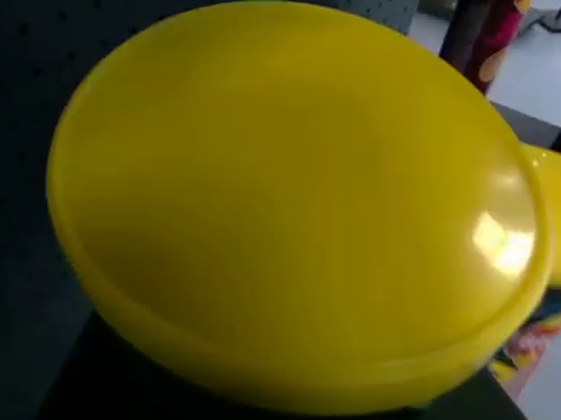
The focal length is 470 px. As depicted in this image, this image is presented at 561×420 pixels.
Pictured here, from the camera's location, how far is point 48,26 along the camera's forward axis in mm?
279

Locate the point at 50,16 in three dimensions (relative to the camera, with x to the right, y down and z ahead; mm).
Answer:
(-141, -120, 277)

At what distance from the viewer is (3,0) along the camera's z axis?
0.25 m

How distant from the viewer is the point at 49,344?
1.263ft

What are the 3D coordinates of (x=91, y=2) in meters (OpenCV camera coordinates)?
(-0.123, -0.135, 0.295)

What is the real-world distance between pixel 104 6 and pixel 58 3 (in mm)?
33

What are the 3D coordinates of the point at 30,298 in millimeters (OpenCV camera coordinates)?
(-204, 73, 356)

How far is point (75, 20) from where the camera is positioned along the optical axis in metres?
0.29

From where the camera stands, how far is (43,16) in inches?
10.80

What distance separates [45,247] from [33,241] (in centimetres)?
1.3

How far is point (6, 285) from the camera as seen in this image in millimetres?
335

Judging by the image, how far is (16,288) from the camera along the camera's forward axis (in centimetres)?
34.3

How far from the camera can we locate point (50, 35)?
0.28 m

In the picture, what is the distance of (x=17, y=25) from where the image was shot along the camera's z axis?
26.5 cm
